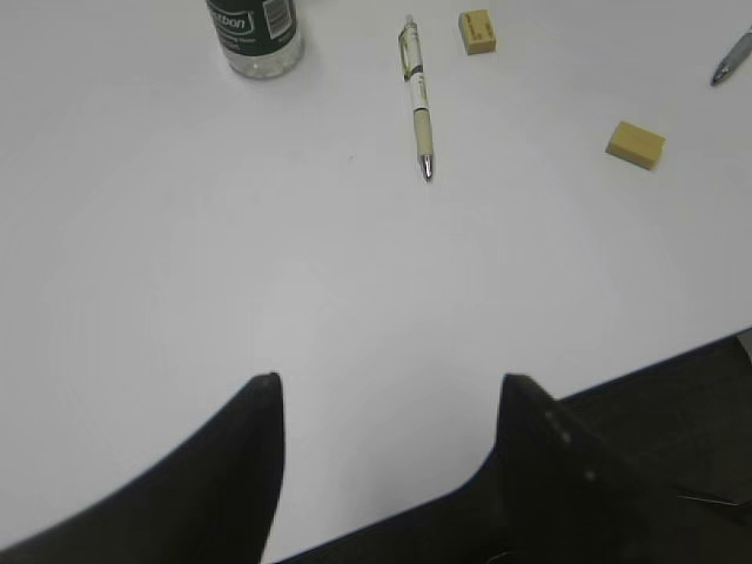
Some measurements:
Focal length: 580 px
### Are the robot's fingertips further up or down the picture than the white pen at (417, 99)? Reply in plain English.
The robot's fingertips are further down in the picture.

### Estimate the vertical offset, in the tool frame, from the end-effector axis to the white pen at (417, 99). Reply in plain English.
In gripper coordinates, the vertical delta from the gripper's pointing axis to the white pen at (417, 99) is 0.032 meters up.

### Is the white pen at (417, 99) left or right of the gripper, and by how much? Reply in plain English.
Centering the tool tip on the white pen at (417, 99) calls for a sideways translation of 0.025 meters right.

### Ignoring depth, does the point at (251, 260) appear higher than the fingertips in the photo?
Yes.

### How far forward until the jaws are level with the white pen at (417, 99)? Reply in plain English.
The axial distance from the jaws to the white pen at (417, 99) is 0.322 meters.

